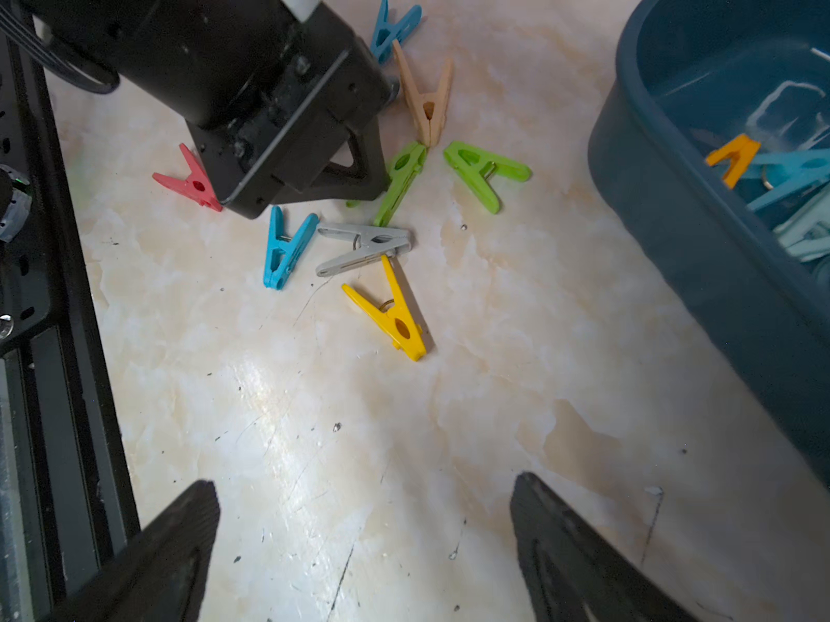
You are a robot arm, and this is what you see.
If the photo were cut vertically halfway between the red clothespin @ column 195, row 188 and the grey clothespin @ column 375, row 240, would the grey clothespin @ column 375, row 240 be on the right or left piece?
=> right
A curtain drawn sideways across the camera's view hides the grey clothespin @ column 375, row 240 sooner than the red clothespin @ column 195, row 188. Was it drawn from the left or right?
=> right
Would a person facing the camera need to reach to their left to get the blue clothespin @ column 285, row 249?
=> no
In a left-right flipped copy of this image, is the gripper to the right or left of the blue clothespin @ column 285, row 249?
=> left
